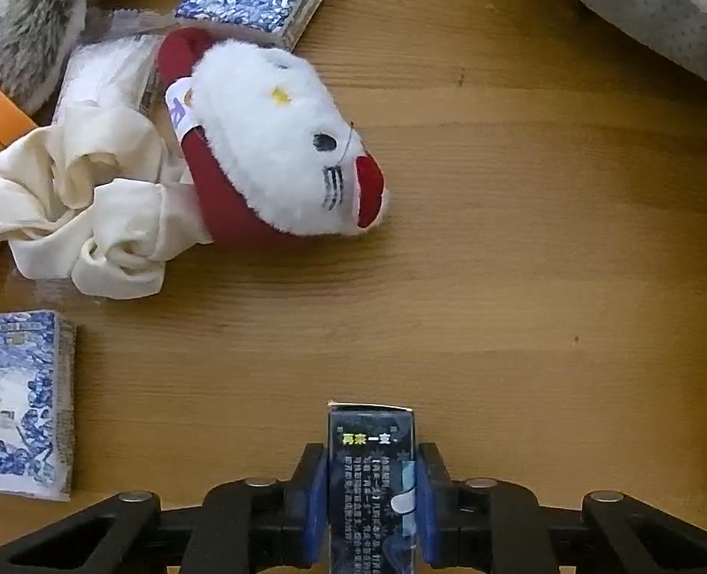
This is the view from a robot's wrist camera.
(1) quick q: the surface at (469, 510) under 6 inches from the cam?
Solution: yes
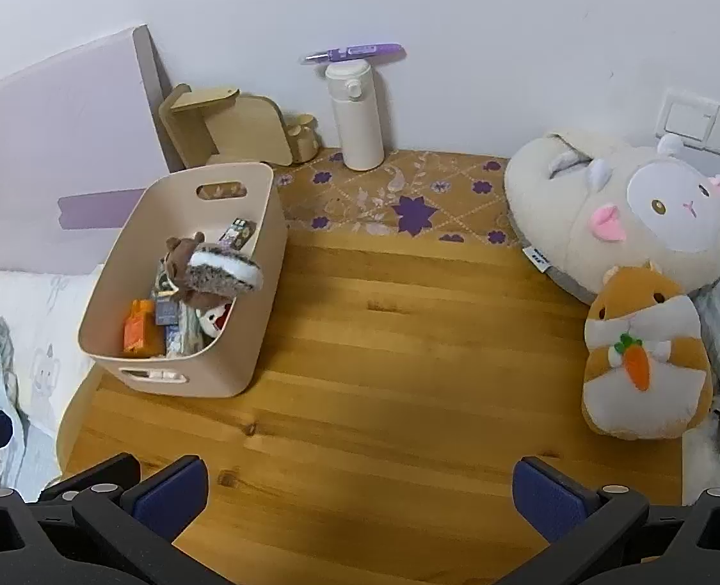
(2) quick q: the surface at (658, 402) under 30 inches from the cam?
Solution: yes
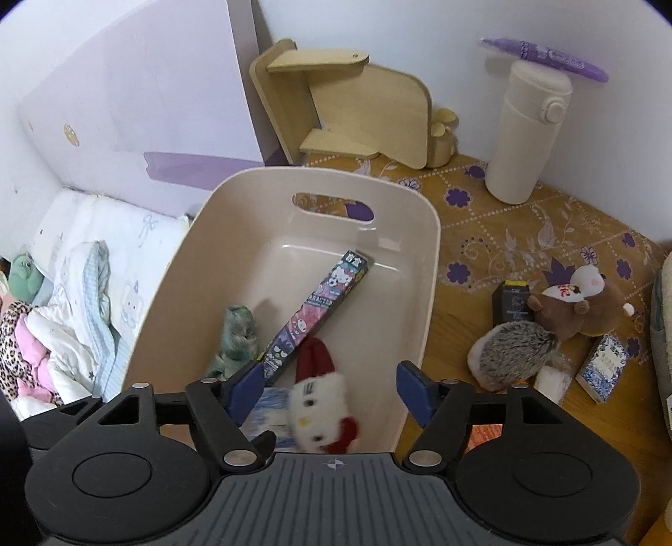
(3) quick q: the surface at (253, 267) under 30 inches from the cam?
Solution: yes
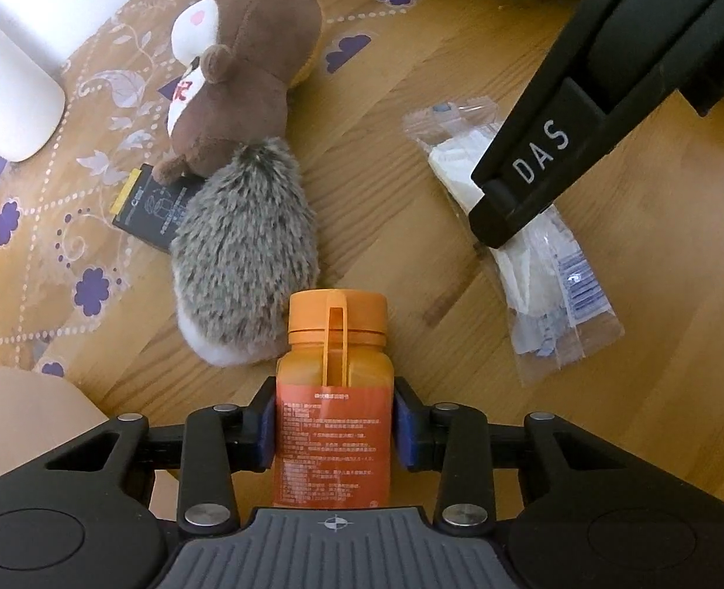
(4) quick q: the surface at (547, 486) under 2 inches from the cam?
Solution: no
